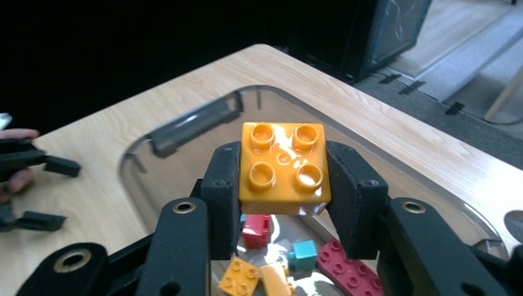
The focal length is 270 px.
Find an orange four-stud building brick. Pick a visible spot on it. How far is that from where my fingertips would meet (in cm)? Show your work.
Where the fingertips would meet: at (281, 163), depth ≈ 11.2 cm
Orange four-stud building brick: at (284, 167), depth ≈ 9.6 cm
Forward = object depth - fingertip depth = 9.6 - 11.2 = -1.6 cm
Right of the fingertips ≈ 0.0 cm
Down from the fingertips ≈ 0.0 cm
Total distance = √(forward² + right² + down²) = √((-1.6)² + 0.0² + 0.0²) = 1.6 cm
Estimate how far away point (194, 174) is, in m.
0.279
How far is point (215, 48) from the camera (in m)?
1.234
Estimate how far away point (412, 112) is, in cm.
139.8
